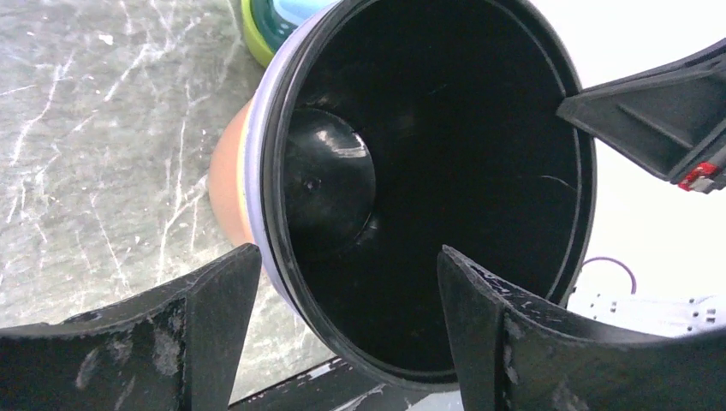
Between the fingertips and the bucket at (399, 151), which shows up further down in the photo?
The fingertips.
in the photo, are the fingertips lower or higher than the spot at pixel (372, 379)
Higher.
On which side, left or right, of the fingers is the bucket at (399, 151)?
Right.
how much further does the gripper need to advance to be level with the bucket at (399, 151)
Approx. 0.19 m.
